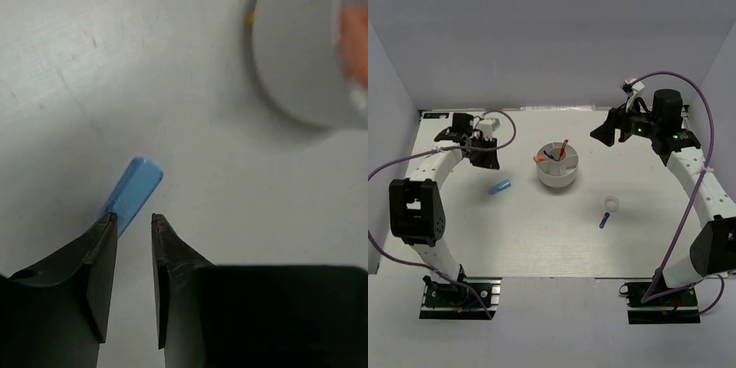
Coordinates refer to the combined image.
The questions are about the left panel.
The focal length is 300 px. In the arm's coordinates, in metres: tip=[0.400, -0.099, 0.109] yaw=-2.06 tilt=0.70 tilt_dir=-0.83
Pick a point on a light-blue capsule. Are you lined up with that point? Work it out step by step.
Light-blue capsule: pixel (135, 192)
Going straight down, the gripper lands at: (105, 180)
Error right in the image ≈ 0.021 m
Error up in the image ≈ -0.008 m
Image right, in the arm's axes = (cos(yaw), sin(yaw)) = (cos(-2.06), sin(-2.06)) = (-0.470, -0.883)
Image up, in the arm's axes = (-sin(yaw), cos(yaw)) = (0.883, -0.470)
Move = error right · image right + error up · image up = 0.021 · (-0.470, -0.883) + (-0.008) · (0.883, -0.470) = (-0.017, -0.015) m
Goal = tip + move = (0.400, -0.099) + (-0.017, -0.015) = (0.383, -0.114) m
Distance to move = √((-0.017)² + (-0.015)²) = 0.023 m
Lined up (within 0.02 m)? 0.023 ≥ 0.02, so no
